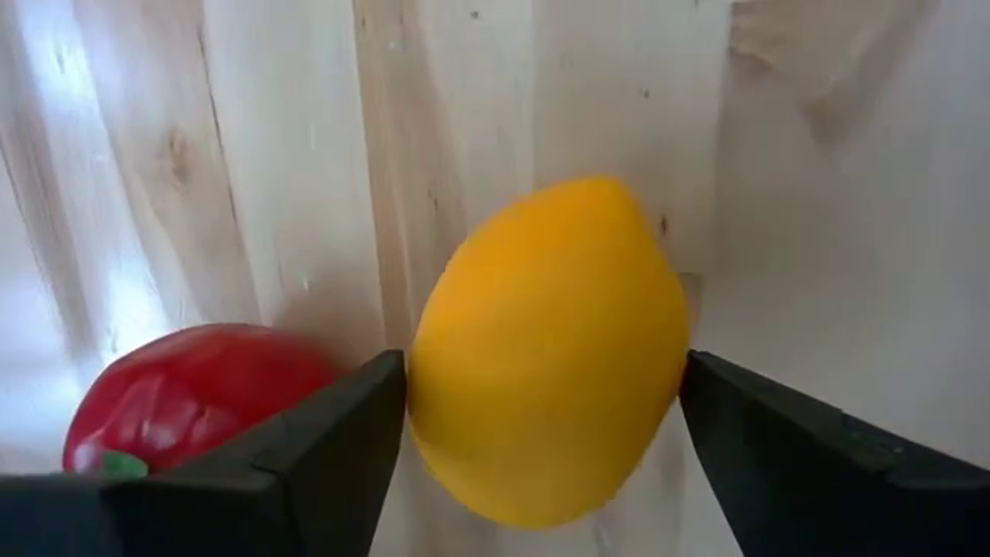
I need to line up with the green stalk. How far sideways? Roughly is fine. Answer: 9 centimetres to the left
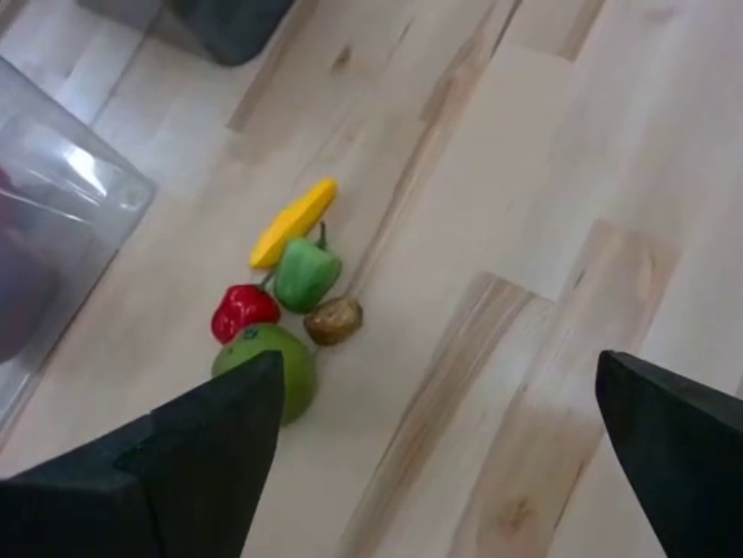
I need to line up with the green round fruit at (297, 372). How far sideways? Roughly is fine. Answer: 6 centimetres to the left
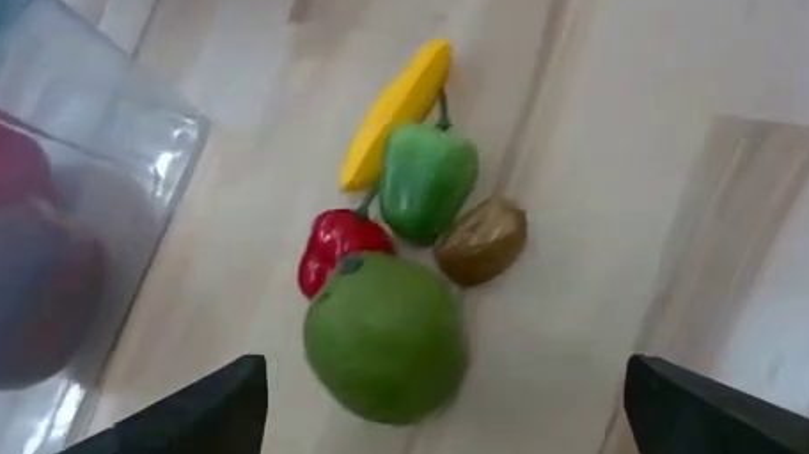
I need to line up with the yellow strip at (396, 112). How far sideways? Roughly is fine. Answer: 1 centimetre to the left
